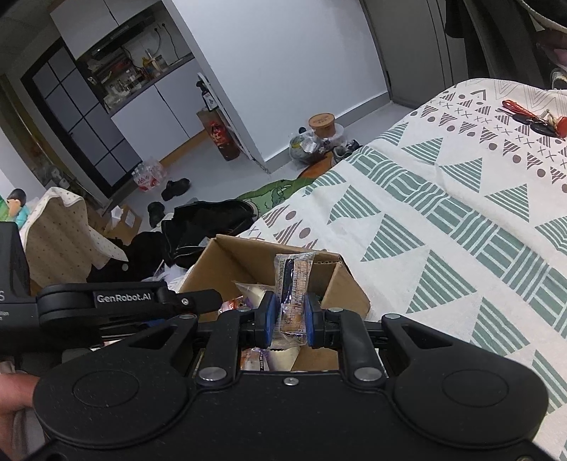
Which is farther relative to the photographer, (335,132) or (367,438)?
(335,132)

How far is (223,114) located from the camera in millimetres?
1417

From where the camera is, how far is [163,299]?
137mm

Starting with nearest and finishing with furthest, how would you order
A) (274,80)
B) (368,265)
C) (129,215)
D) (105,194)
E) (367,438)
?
(367,438) → (368,265) → (274,80) → (129,215) → (105,194)

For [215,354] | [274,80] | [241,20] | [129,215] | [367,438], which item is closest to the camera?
[367,438]

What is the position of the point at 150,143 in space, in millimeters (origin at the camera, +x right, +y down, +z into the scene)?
(-1282, -823, 2087)

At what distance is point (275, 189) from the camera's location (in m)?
1.29

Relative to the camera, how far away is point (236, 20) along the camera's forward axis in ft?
2.95

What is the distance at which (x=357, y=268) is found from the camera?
0.30 meters

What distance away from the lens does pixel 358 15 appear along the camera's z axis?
42.27 inches

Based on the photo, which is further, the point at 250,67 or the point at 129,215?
the point at 129,215

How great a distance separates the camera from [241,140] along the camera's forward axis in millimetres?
1472

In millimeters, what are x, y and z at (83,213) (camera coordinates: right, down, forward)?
(-621, -59, 614)

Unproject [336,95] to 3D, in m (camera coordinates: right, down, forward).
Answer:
(0.253, -0.767, 1.326)

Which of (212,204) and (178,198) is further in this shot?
(178,198)

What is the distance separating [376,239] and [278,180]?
1076 millimetres

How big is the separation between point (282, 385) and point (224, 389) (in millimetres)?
13

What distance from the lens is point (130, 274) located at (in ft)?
3.63

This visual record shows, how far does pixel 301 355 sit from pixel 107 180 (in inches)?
126.09

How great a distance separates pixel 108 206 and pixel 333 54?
259.2 centimetres

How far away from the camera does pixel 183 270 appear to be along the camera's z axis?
3.024 ft

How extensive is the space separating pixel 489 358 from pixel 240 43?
4.344ft

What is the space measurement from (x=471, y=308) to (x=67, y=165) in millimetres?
3303
